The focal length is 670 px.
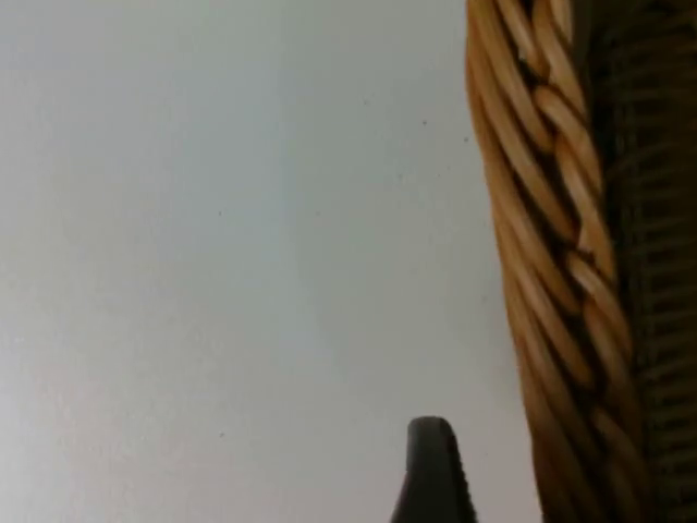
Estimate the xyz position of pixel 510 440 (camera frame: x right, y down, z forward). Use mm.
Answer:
(39, 42, 167)

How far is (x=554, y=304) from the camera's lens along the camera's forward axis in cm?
13.1

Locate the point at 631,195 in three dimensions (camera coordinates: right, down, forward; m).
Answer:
(0.063, -0.018, 0.151)

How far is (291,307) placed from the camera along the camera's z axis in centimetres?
16.4

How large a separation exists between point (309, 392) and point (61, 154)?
83 millimetres

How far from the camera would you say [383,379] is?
16.6 centimetres

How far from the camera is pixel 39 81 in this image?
0.526 ft

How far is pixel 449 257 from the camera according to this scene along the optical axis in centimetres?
16.4

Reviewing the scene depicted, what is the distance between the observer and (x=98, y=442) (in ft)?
0.542

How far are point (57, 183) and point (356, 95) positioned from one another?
0.246ft

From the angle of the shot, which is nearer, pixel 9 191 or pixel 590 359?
pixel 590 359

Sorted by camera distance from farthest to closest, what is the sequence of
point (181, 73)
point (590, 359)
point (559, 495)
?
1. point (181, 73)
2. point (590, 359)
3. point (559, 495)

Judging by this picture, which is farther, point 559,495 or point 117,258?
point 117,258

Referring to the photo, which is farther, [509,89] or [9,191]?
[9,191]

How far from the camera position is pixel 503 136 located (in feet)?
0.441

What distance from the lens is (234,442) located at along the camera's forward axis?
16.6 cm

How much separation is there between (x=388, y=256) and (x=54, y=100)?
0.289ft

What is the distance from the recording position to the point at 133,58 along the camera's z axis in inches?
6.33

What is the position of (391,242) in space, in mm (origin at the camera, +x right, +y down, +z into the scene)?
(10, -8, 164)

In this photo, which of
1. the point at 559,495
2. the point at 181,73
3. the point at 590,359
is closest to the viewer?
the point at 559,495

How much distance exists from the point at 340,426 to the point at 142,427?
0.160 feet

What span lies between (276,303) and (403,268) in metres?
0.033

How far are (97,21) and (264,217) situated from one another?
60mm
